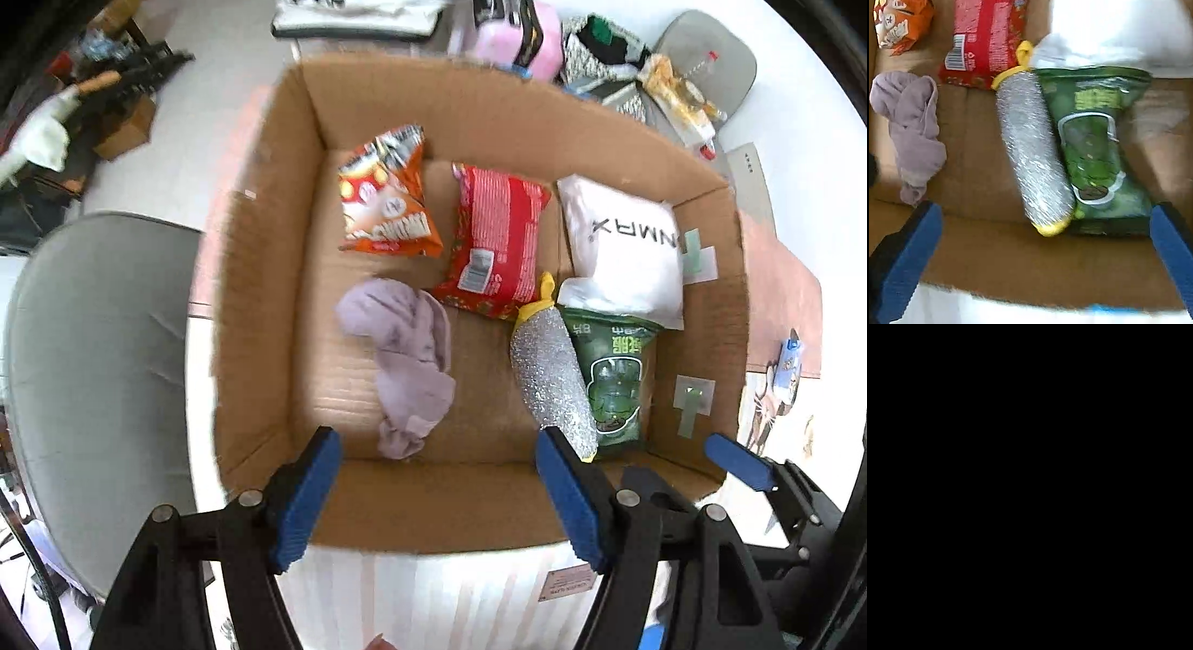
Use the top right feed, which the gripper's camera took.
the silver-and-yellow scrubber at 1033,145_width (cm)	3.4
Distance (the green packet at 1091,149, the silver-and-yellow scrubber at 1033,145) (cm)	3.9
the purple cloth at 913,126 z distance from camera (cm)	20.9
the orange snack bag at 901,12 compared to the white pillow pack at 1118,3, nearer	white pillow pack
